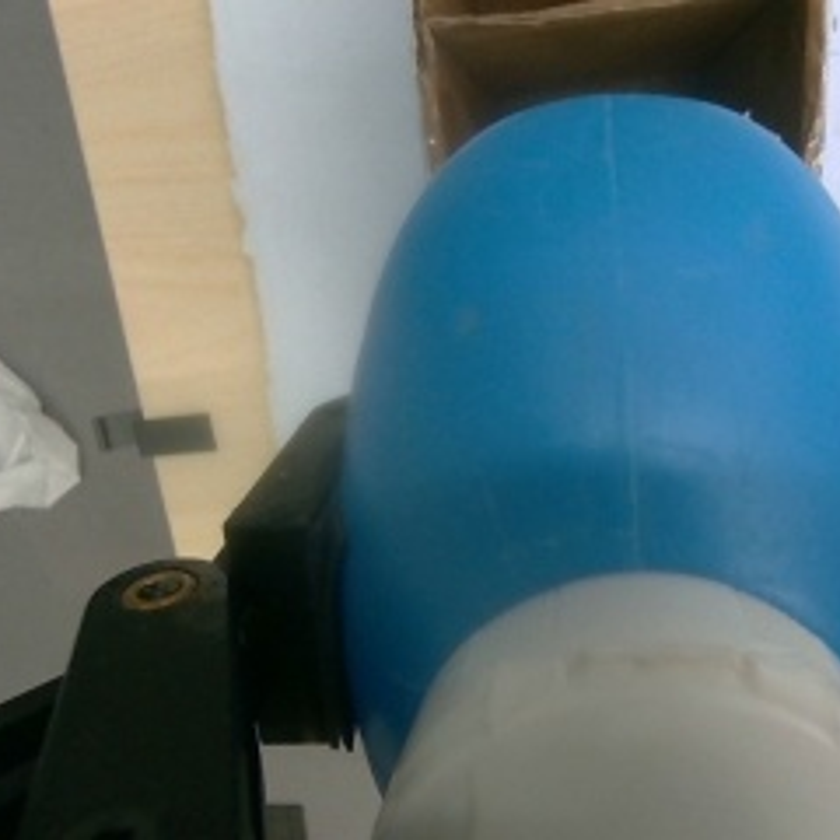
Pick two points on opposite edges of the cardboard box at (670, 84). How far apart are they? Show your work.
Actual size ≈ 9.9 cm
Opposite edges: (421, 84), (820, 84)
Size in pixels = 820 - 421 = 399 px
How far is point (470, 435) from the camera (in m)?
0.072
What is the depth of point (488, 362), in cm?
7.3
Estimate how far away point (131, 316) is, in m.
0.401
